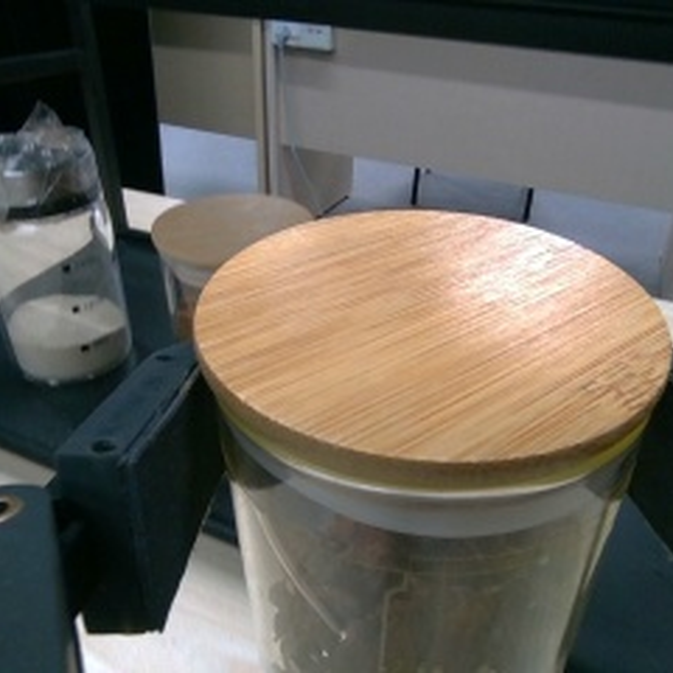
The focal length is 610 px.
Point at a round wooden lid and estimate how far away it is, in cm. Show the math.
Position in the image: (433, 346)
Opposite edges: (198, 332), (668, 368)
Span in pixels = sqrt((668 - 198)**2 + (368 - 332)**2) = 471 px
Actual span ~ 5.3 cm
Depth = focal length * actual span / span in pixels = 610 * 5.3 / 471 = 6.9 cm
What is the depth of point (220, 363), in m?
0.066
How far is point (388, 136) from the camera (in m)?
1.637
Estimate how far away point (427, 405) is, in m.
0.061
